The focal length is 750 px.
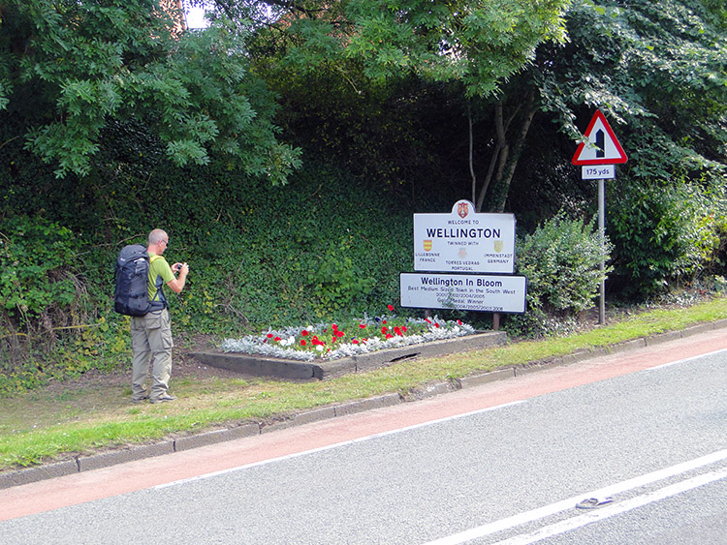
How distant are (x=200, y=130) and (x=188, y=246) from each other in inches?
130

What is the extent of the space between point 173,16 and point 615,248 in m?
9.11

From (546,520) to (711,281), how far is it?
43.2 feet

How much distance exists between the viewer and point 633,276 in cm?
1432

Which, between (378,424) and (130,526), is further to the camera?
(378,424)

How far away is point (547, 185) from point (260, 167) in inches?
364

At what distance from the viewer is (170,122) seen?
8.77 meters

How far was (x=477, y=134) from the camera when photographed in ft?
53.3

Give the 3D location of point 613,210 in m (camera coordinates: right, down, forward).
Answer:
(4.84, -1.20, 14.62)

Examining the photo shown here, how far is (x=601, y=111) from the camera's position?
40.5 feet

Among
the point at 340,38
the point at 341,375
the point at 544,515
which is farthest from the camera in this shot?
the point at 340,38

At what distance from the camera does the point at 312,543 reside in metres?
4.48

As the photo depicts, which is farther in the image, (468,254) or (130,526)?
(468,254)

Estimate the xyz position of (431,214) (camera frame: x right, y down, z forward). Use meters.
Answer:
(1.09, -0.92, 11.99)

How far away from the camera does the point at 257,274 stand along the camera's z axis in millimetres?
12570

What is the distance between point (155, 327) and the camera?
841 cm

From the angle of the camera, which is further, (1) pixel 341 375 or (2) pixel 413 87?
(2) pixel 413 87

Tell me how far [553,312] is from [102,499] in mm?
8208

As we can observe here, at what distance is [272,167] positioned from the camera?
1039cm

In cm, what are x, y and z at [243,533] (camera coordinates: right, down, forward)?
(-74, 163, 469)

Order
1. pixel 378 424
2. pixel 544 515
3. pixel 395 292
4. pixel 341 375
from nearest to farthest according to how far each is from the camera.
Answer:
pixel 544 515 → pixel 378 424 → pixel 341 375 → pixel 395 292

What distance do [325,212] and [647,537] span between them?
10096 mm

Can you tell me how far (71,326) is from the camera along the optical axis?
1012 cm
